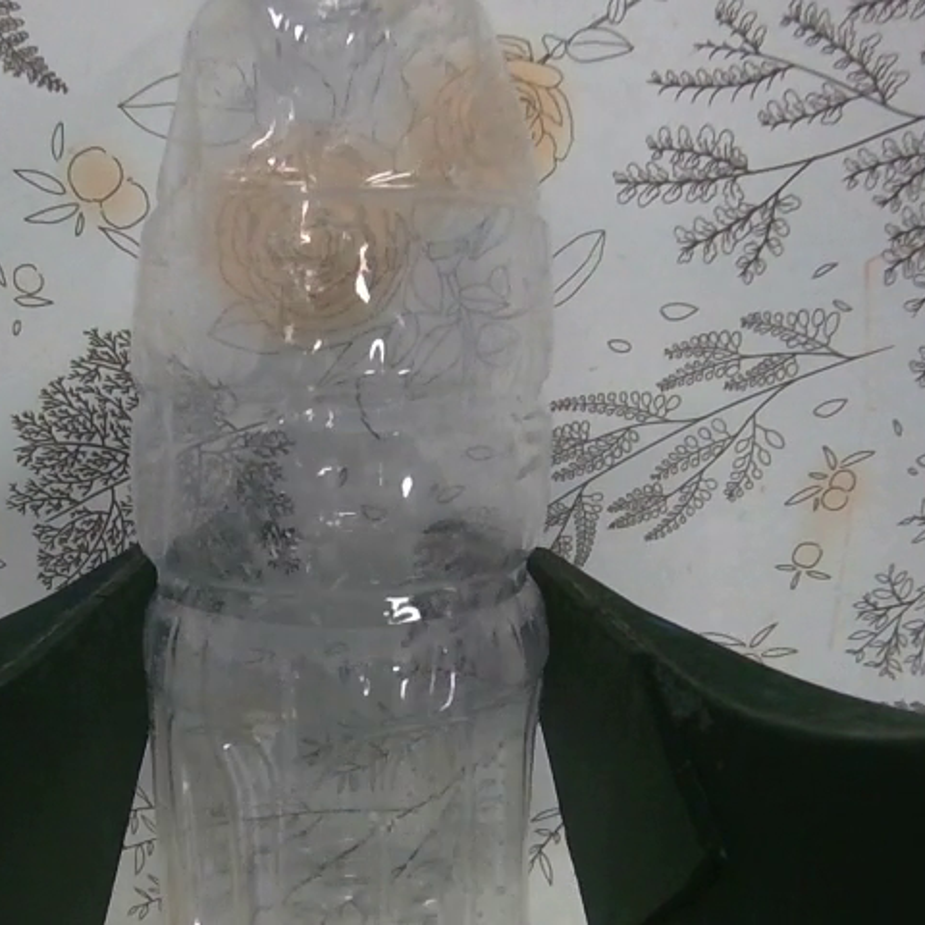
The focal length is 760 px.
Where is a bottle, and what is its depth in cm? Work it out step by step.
Position in the image: (343, 317)
Endpoints: (133, 462), (546, 462)
Span in pixels = 546 − 133 = 413 px
Real span ≈ 8.4 cm
Depth = focal length × real span / span in pixels = 760 × 8.4 / 413 = 15.5 cm
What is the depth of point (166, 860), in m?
0.16
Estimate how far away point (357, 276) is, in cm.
14.4
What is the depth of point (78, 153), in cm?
14.6
